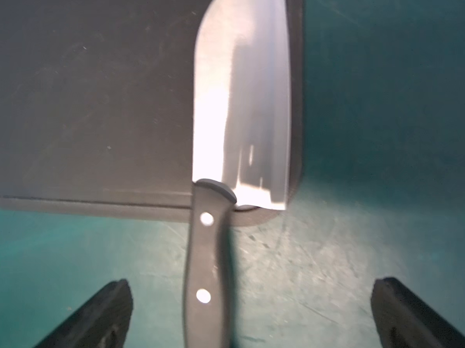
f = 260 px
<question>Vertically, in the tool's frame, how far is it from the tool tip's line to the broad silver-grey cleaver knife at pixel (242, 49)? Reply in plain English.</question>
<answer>Approximately 68 mm up.</answer>
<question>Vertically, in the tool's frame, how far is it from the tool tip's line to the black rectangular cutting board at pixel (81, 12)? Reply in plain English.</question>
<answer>Approximately 90 mm up.</answer>
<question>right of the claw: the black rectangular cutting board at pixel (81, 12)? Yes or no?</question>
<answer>no</answer>
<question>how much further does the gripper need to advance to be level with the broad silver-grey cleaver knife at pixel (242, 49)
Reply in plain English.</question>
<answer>Roughly 133 mm ahead of the tips.</answer>
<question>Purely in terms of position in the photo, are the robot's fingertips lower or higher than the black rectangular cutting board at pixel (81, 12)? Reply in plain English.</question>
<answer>In the photo, the robot's fingertips appear lower than the black rectangular cutting board at pixel (81, 12).</answer>
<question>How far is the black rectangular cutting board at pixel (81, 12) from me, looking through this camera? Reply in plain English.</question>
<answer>Roughly 211 mm.</answer>
